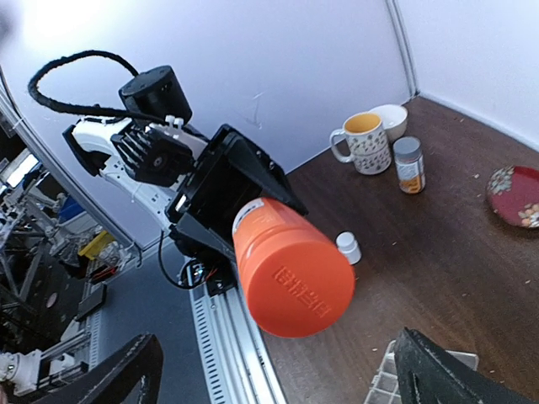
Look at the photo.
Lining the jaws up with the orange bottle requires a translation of 0.8 cm to the right and 0.9 cm up.
